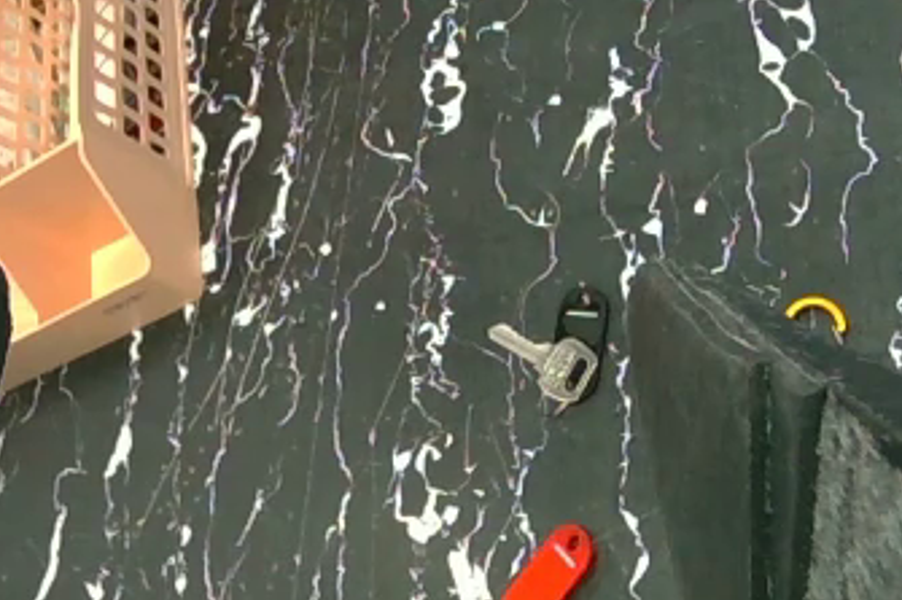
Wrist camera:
The red-headed key @ <542, 579> — how far ahead of the fingertips along the approach axis? A rough figure will do. Don't use digits.
five centimetres

what's the forward distance to the silver key @ <547, 361> from the fingertips along the gripper's axis
A rough figure will do. Don't use digits.
thirteen centimetres

L/R offset to the red-headed key @ <542, 579> from the tips? A rough figure will do. Don't use digits.
seven centimetres to the right

Need the left-right offset of the silver key @ <547, 361> wrt the fingertips. A rough figure will do. Don't use digits.
eight centimetres to the right

